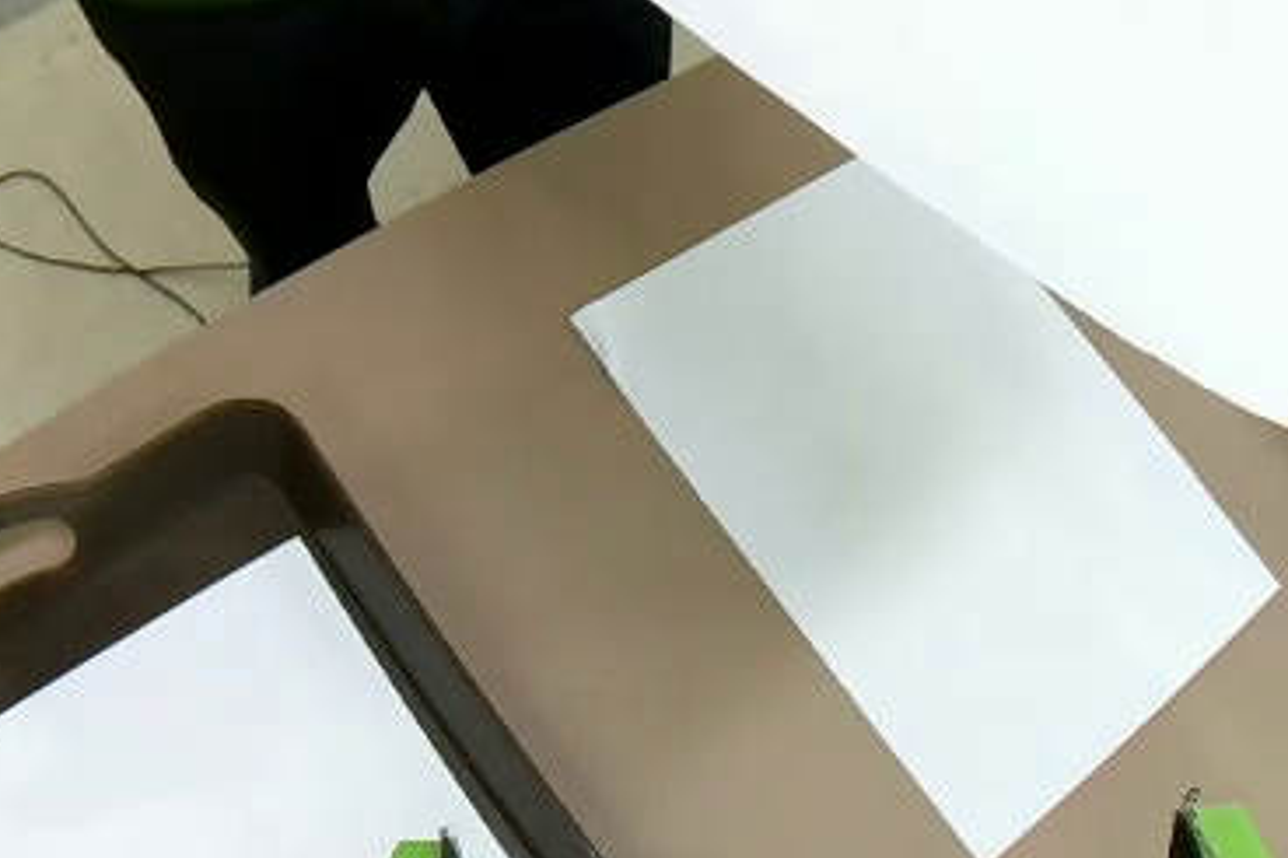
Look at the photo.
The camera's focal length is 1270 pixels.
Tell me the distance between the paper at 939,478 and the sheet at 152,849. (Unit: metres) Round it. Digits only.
0.37
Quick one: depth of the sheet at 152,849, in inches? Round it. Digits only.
17
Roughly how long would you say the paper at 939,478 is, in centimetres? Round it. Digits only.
29
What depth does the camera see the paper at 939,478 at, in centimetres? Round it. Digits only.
56
